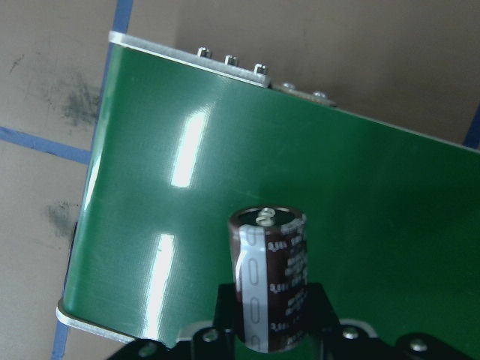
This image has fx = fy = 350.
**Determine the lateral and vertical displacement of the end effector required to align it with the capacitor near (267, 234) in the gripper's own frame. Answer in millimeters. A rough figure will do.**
4 millimetres left; 43 millimetres up

